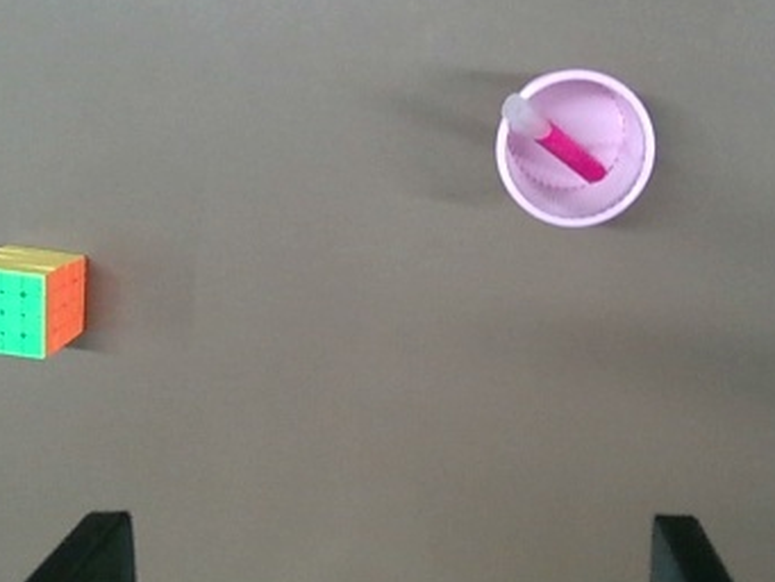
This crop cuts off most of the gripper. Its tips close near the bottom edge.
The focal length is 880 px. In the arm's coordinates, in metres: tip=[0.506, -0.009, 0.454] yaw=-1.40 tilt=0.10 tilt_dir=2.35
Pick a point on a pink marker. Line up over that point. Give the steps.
Pink marker: at (521, 114)
Going straight down, the gripper lands at: (487, 231)
Offset right in the image ≈ 0.023 m
Offset up in the image ≈ 0.081 m
Image right, in the arm's axes = (cos(yaw), sin(yaw)) = (cos(-1.40), sin(-1.40)) = (0.170, -0.985)
Image up, in the arm's axes = (-sin(yaw), cos(yaw)) = (0.985, 0.170)
Move = offset right × image right + offset up × image up = 0.023 × (0.170, -0.985) + 0.081 × (0.985, 0.170) = (0.084, -0.009) m
Target = tip + move = (0.506, -0.009) + (0.084, -0.009) = (0.590, -0.018) m
Distance to move = √(0.084² + (-0.009)²) = 0.084 m
Already lined up (within 0.02 m)? 0.084 ≥ 0.02, so no
